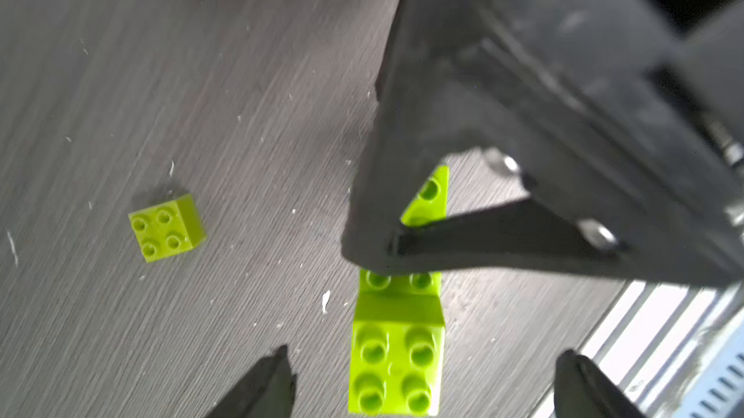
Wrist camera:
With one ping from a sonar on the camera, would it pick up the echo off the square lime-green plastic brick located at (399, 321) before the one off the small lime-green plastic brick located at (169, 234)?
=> Yes
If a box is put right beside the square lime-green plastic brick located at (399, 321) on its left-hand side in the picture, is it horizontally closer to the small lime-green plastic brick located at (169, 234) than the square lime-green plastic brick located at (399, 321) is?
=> Yes
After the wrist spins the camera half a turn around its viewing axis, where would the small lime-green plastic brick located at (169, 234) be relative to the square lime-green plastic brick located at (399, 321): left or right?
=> Right
